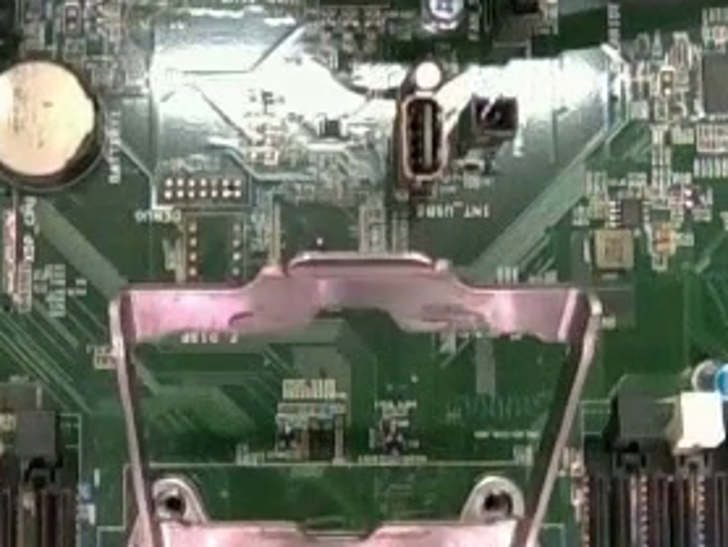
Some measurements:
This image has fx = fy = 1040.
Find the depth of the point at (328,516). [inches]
6.9 in, roughly.
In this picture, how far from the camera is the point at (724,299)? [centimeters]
Somewhere near 18.8 cm.
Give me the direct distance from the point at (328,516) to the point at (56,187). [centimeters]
I get 7.4 cm.
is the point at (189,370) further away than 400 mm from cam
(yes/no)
no
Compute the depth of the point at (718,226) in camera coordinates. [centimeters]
It's 19.0 cm away.
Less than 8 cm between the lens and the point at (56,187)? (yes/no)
no
